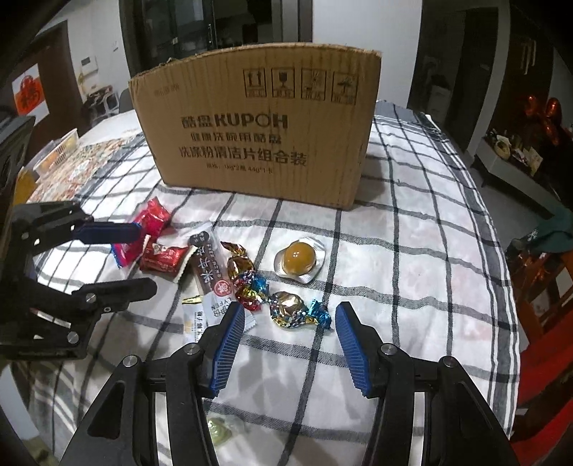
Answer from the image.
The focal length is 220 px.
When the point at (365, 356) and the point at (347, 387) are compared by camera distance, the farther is the point at (347, 387).
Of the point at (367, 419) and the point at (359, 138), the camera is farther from the point at (359, 138).
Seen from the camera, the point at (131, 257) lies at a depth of 177 mm.
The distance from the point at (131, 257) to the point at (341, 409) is 222 mm.
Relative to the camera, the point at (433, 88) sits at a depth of 1986 mm.
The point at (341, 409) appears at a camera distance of 114 mm.
